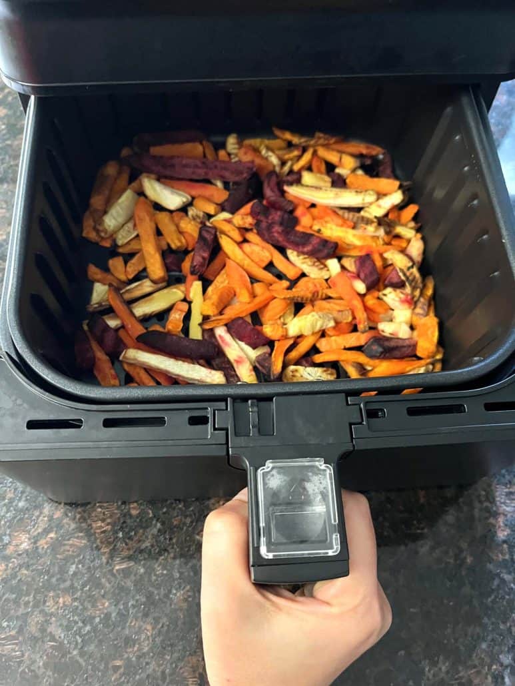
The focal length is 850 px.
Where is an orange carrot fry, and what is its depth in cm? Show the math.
Pixel: (150, 241)
Edge pixels: (140, 198), (159, 282)
Apparent size = sqrt((159 - 140)^2 + (282 - 198)^2) = 86 px
Actual size ≈ 5.6 cm
Depth = focal length * actual size / apparent size = 850 * 5.6 / 86 = 55.3 cm
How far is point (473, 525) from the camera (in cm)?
49.3
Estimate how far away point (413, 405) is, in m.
0.402
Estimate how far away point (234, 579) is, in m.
0.390
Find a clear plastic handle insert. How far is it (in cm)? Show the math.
Pixel: (297, 509)
Edge pixels: (292, 459), (302, 556)
Apparent size = sqrt((302 - 292)^2 + (556 - 459)^2) = 98 px
Actual size ≈ 4.5 cm
Depth = focal length * actual size / apparent size = 850 * 4.5 / 98 = 39.0 cm
